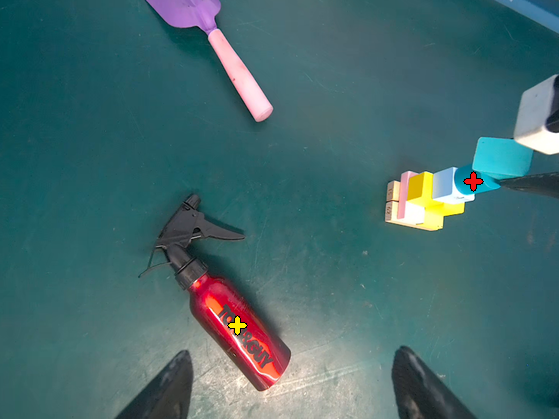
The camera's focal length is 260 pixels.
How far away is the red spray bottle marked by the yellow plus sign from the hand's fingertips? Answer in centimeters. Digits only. 16.5
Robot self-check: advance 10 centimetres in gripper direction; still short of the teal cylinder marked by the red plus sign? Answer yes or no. yes
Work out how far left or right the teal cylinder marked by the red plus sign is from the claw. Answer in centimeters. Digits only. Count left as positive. -18.5
